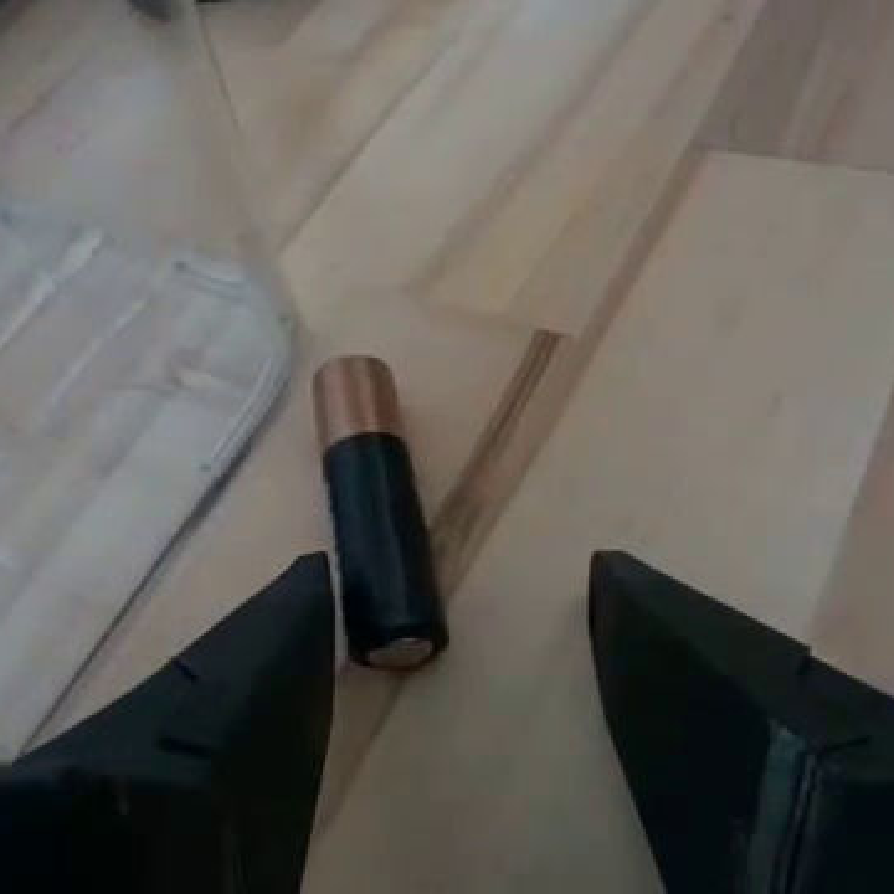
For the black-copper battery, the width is 0.013 m.
